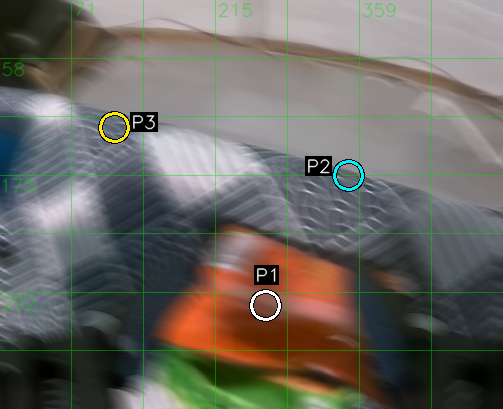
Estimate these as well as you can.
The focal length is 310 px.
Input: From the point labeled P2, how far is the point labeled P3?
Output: about 8.1 inches
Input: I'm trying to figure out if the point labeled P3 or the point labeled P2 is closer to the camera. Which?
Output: the point labeled P2
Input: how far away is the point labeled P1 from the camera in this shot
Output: about 5.8 inches
